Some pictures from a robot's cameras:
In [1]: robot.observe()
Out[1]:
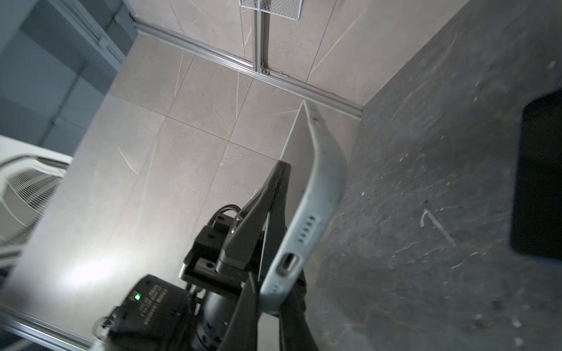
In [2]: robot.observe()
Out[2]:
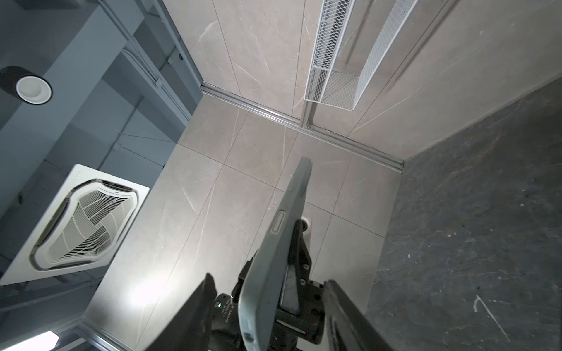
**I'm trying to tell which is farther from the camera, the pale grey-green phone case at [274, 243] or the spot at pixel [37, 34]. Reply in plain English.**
I think the spot at pixel [37, 34].

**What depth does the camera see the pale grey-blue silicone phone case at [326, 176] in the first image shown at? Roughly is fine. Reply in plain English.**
60mm or so.

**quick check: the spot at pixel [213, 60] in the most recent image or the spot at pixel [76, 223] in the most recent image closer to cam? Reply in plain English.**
The spot at pixel [213, 60] in the most recent image, it seems.

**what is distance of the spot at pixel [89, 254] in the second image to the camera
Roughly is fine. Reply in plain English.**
It's about 1986mm away.

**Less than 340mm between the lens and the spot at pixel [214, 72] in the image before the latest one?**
No.

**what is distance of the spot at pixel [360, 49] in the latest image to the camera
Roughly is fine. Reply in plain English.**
The camera is 479mm from the spot at pixel [360, 49] in the latest image.

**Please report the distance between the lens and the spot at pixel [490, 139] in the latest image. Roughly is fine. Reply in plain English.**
Estimated at 421mm.

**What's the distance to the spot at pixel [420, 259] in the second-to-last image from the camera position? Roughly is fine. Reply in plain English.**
Its depth is about 270mm.

